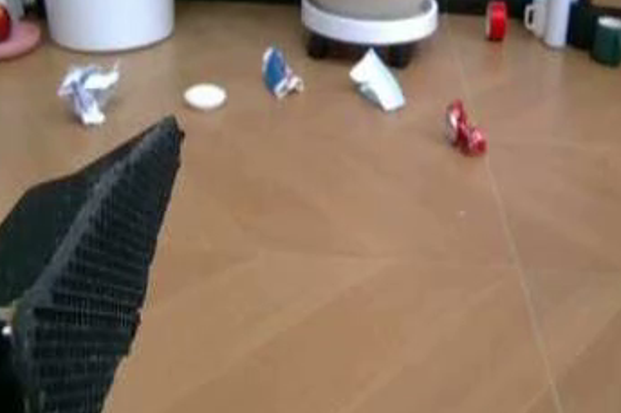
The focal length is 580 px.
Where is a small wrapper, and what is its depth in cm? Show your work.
Position in the image: (87, 83)
Edge pixels: (61, 81), (109, 97)
Span in the image = √((109 - 61)² + (97 - 81)²) = 51 px
Physical span ≈ 10.4 cm
Depth = focal length × physical span / span in the image = 580 × 10.4 / 51 = 118.3 cm
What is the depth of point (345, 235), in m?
0.967
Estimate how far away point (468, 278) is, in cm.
89.2
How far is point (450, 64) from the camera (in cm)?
163.8
